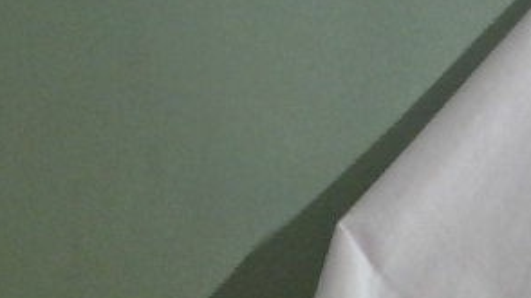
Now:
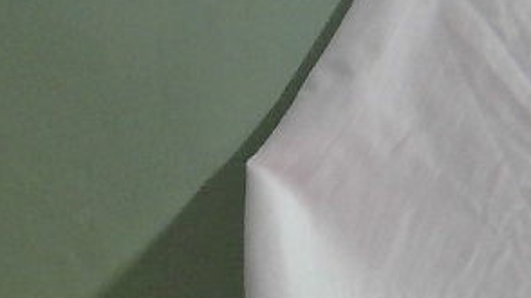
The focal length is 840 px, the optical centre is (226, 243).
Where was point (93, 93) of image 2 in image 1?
out of view
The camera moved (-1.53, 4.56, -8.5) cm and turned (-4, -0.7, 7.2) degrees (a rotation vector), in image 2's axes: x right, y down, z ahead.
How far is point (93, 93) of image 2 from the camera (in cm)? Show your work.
Same point in image 1: out of view, so can't triangulate
Depth by eye ≈ 29.3 cm
